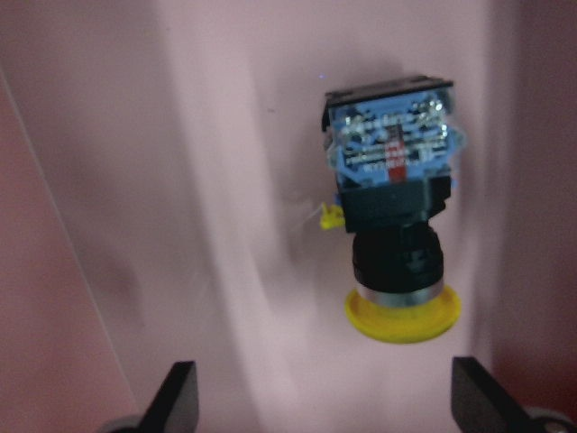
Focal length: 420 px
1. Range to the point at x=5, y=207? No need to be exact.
136 millimetres
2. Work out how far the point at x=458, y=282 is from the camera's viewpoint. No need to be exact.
160 millimetres
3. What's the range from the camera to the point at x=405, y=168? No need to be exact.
109 millimetres
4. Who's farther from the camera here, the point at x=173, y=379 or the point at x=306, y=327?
the point at x=306, y=327
